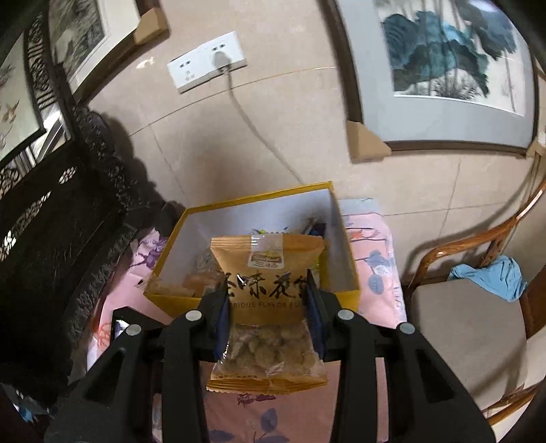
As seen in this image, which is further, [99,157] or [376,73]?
[99,157]

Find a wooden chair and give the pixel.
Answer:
(470, 327)

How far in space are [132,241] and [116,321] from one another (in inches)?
17.57

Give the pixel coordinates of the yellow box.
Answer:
(341, 296)

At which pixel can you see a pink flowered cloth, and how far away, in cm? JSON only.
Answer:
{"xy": [375, 266], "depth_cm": 35.1}

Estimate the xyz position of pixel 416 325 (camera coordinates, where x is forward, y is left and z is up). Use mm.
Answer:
(441, -417, -294)

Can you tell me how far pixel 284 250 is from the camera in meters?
0.111

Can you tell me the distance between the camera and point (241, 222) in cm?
46.6

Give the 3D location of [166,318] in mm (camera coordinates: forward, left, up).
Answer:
(382, 225, -207)

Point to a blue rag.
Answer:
(491, 276)

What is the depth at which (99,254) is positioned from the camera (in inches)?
18.05

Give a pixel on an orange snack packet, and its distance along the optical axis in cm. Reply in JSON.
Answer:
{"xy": [268, 300], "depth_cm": 10.1}

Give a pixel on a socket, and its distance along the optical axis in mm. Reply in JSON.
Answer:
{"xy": [208, 61], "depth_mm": 328}

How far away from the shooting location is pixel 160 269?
1.117 ft

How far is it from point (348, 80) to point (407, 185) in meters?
0.314

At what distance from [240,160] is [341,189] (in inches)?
10.36

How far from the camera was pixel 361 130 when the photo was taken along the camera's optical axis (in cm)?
34.8

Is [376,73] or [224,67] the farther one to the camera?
[224,67]

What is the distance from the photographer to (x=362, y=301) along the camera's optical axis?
1.015 ft

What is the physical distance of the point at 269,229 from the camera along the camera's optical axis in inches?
18.62

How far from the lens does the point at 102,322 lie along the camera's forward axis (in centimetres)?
37.9

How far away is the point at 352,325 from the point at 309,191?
34.3 centimetres

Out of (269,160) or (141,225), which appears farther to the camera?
(141,225)
